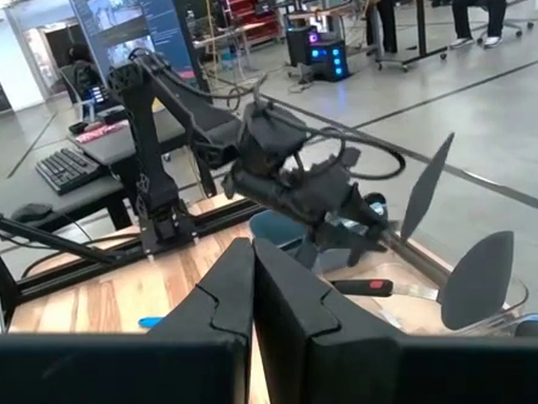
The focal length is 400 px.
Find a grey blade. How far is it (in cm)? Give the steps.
Position in the image: (474, 292)
Endpoints: (452, 329), (512, 233)
Apparent size = √((512 − 452)² + (329 − 233)²) = 113 px
True size ≈ 12.7 cm
Depth = focal length × true size / apparent size = 400 × 12.7 / 113 = 45.0 cm
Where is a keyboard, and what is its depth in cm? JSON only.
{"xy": [67, 169], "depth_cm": 131.5}
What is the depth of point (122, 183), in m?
1.17
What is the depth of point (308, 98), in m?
4.70
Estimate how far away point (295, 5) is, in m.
5.66
